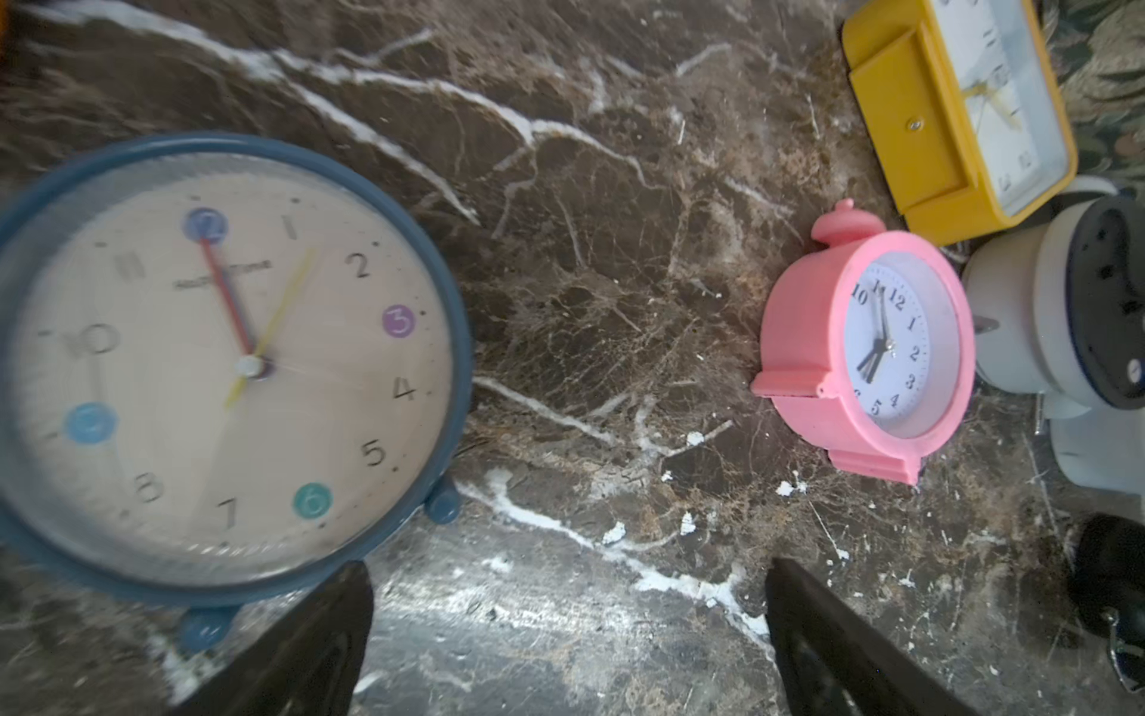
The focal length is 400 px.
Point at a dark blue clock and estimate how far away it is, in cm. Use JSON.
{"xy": [229, 365], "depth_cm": 11.7}
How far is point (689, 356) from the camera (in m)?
0.201
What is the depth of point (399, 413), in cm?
13.1
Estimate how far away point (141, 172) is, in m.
0.109
